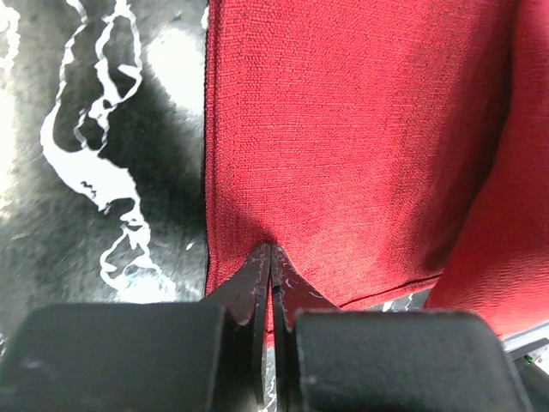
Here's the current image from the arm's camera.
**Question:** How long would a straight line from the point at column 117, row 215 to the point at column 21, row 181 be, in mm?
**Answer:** Close to 29 mm.

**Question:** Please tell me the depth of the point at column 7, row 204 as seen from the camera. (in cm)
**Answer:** 9.8 cm from the camera.

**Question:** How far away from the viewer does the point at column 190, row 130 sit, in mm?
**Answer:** Approximately 112 mm.

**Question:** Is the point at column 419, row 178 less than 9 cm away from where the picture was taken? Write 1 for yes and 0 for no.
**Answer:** 0

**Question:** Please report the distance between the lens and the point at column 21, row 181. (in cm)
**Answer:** Close to 9.7 cm.

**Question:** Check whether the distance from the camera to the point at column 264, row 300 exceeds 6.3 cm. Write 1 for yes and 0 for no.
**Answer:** 1

